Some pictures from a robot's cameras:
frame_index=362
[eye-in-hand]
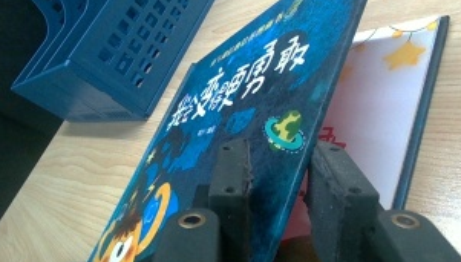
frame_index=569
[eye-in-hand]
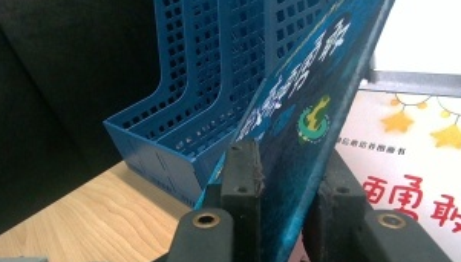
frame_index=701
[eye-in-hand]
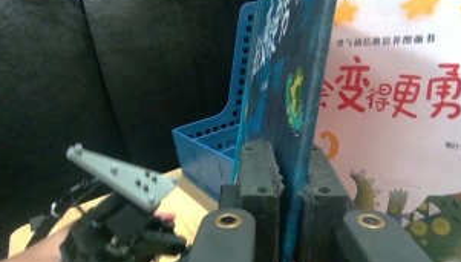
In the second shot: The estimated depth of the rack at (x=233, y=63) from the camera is 434 mm.
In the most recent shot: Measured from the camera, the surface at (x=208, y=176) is 485 mm away.
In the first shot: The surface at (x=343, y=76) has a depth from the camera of 190 mm.
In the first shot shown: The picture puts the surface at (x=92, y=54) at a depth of 303 mm.
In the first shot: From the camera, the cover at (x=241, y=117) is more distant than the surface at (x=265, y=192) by 73 mm.
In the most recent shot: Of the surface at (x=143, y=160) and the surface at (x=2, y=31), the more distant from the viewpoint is the surface at (x=143, y=160).
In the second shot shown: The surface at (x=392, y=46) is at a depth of 1697 mm.
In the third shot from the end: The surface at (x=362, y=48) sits 193 mm from the camera.
